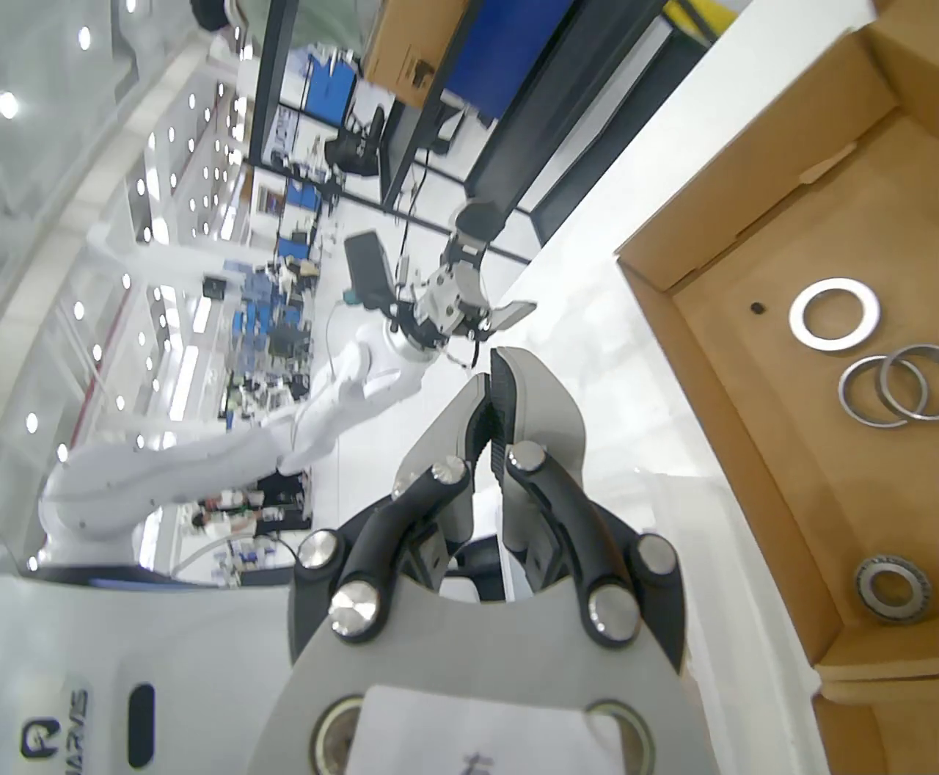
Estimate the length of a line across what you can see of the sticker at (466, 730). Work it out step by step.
True span ~ 3.6 cm
Edges: (356, 730), (621, 730)
Apparent span = 621 - 356 = 265 px
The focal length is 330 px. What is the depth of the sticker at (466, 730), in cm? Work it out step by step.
Depth = focal length * true span / apparent span = 330 * 3.6 / 265 = 4.5 cm
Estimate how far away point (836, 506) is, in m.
0.219
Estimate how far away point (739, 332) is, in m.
0.274
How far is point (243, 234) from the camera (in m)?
4.221
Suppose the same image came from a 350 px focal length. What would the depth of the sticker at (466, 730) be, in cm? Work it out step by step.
Depth = focal length * true span / apparent span = 350 * 3.6 / 265 = 4.8 cm
